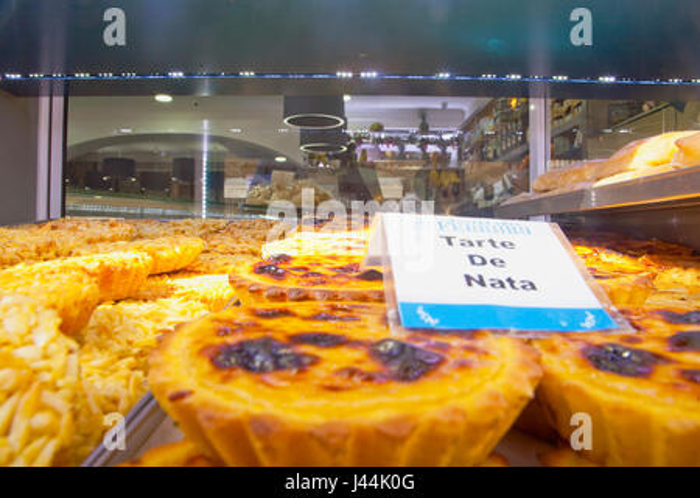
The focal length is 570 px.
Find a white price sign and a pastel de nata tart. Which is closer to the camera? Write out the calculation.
White price sign: at (483, 276), depth ~ 15.3 cm
Pastel de nata tart: at (339, 388), depth ~ 10.8 cm
Comparison: 10.8 < 15.3
Closer to the camera: pastel de nata tart
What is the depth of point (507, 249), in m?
0.166
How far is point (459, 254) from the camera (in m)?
0.160
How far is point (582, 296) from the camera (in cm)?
15.3
